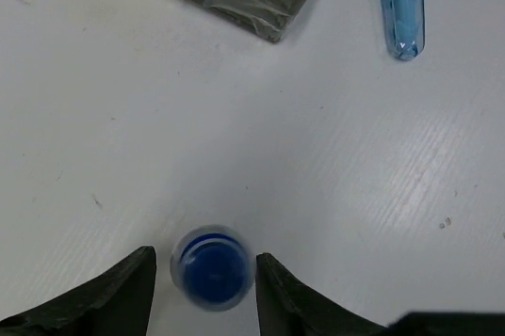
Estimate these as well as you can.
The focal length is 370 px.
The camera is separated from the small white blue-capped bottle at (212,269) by 0.130 m.
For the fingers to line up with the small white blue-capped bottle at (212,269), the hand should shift 0.004 m right.
